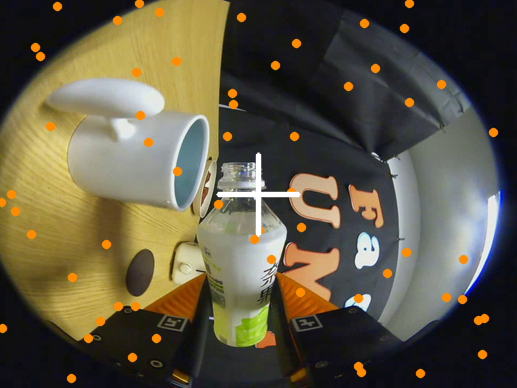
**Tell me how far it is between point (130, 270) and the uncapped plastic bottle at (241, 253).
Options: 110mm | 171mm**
171mm

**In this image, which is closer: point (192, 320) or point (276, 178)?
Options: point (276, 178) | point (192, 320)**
point (192, 320)

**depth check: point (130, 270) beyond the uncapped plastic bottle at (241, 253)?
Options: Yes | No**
Yes

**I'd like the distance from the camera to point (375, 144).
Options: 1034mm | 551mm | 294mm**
1034mm

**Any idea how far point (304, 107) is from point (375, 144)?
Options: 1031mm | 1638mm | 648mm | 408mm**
648mm

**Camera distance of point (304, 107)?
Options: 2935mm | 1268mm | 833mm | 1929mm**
833mm

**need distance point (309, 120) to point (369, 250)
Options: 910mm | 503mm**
910mm

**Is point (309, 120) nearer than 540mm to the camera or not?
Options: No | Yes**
No

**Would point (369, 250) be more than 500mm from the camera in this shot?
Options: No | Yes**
Yes

